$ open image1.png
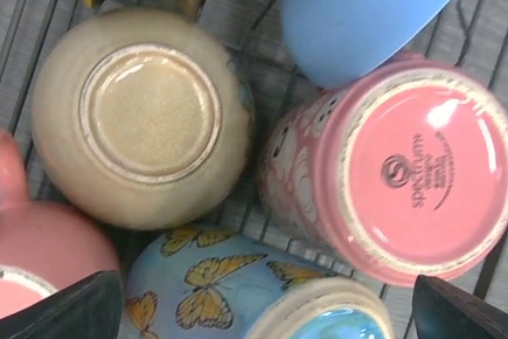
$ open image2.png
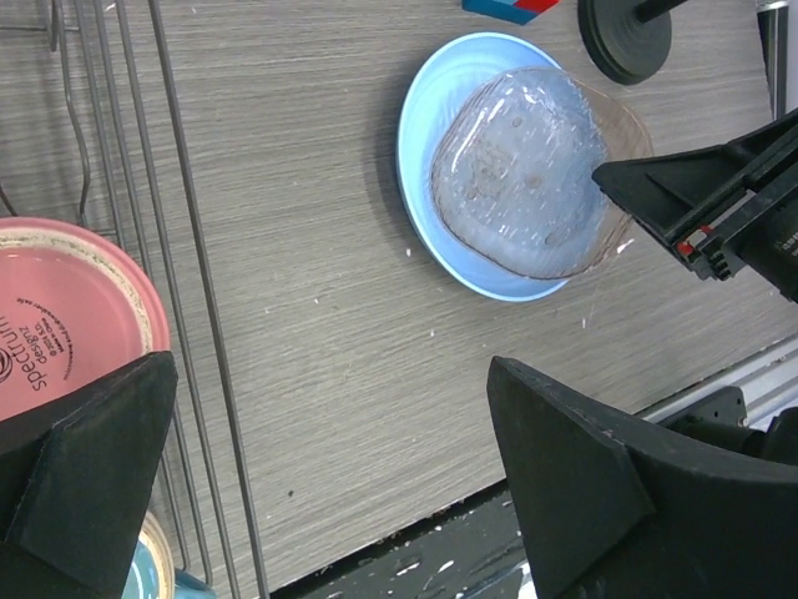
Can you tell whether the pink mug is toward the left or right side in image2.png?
Left
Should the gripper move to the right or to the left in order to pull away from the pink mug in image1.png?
Left
